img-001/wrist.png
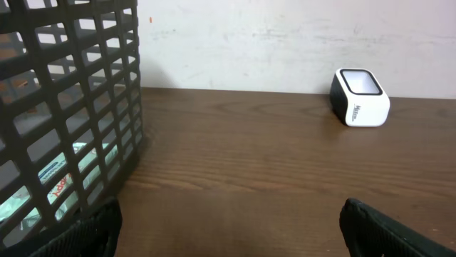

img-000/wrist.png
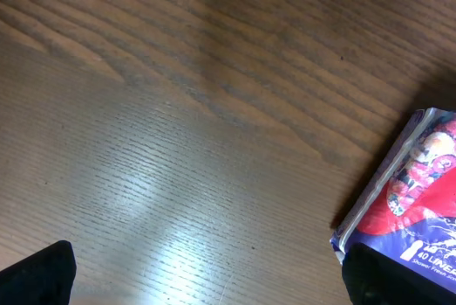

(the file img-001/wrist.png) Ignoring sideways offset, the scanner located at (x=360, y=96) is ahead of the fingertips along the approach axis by 14 inches.
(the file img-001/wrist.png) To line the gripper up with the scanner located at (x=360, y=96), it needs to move 10 inches right.
